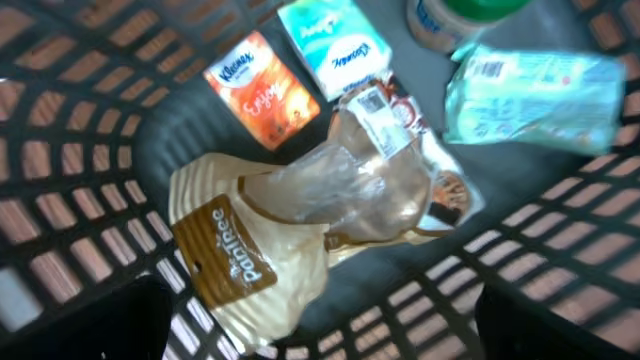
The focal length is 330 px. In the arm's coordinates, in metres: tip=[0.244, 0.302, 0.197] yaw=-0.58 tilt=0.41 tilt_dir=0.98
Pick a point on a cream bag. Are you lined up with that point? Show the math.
Cream bag: pixel (261, 265)
Spot straight below the gripper: (319, 222)
Gap right in the picture ≈ -0.037 m
Gap up in the picture ≈ -0.028 m
Picture right, in the arm's axes = (cos(yaw), sin(yaw)) = (cos(-0.58), sin(-0.58)) = (0.836, -0.548)
Picture up, in the arm's axes = (-sin(yaw), cos(yaw)) = (0.548, 0.836)
Move = gap right × picture right + gap up × picture up = -0.037 × (0.836, -0.548) + (-0.028) × (0.548, 0.836) = (-0.046, -0.003) m
Target = tip + move = (0.244, 0.302) + (-0.046, -0.003) = (0.198, 0.299) m
Distance to move = √((-0.046)² + (-0.003)²) = 0.046 m
Lined up (within 0.02 m)? 0.046 ≥ 0.02, so no
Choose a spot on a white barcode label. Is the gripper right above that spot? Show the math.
White barcode label: pixel (380, 113)
Spot straight below the gripper: (319, 222)
Gap right in the picture ≈ 0.043 m
Gap up in the picture ≈ 0.075 m
Picture right, in the arm's axes = (cos(yaw), sin(yaw)) = (cos(-0.58), sin(-0.58)) = (0.836, -0.548)
Picture up, in the arm's axes = (-sin(yaw), cos(yaw)) = (0.548, 0.836)
Move = gap right × picture right + gap up × picture up = 0.043 × (0.836, -0.548) + 0.075 × (0.548, 0.836) = (0.077, 0.039) m
Target = tip + move = (0.244, 0.302) + (0.077, 0.039) = (0.321, 0.341) m
Distance to move = √(0.077² + 0.039²) = 0.086 m
Lined up (within 0.02 m)? 0.086 ≥ 0.02, so no
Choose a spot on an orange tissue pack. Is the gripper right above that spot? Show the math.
Orange tissue pack: pixel (262, 89)
Spot straight below the gripper: (319, 222)
Gap right in the picture ≈ -0.043 m
Gap up in the picture ≈ 0.093 m
Picture right, in the arm's axes = (cos(yaw), sin(yaw)) = (cos(-0.58), sin(-0.58)) = (0.836, -0.548)
Picture up, in the arm's axes = (-sin(yaw), cos(yaw)) = (0.548, 0.836)
Move = gap right × picture right + gap up × picture up = -0.043 × (0.836, -0.548) + 0.093 × (0.548, 0.836) = (0.015, 0.101) m
Target = tip + move = (0.244, 0.302) + (0.015, 0.101) = (0.259, 0.403) m
Distance to move = √(0.015² + 0.101²) = 0.102 m
Lined up (within 0.02 m)? 0.102 ≥ 0.02, so no
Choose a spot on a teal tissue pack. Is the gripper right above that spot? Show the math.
Teal tissue pack: pixel (335, 45)
Spot straight below the gripper: (319, 222)
Gap right in the picture ≈ 0.010 m
Gap up in the picture ≈ 0.124 m
Picture right, in the arm's axes = (cos(yaw), sin(yaw)) = (cos(-0.58), sin(-0.58)) = (0.836, -0.548)
Picture up, in the arm's axes = (-sin(yaw), cos(yaw)) = (0.548, 0.836)
Move = gap right × picture right + gap up × picture up = 0.010 × (0.836, -0.548) + 0.124 × (0.548, 0.836) = (0.076, 0.098) m
Target = tip + move = (0.244, 0.302) + (0.076, 0.098) = (0.320, 0.400) m
Distance to move = √(0.076² + 0.098²) = 0.124 m
Lined up (within 0.02 m)? 0.124 ≥ 0.02, so no
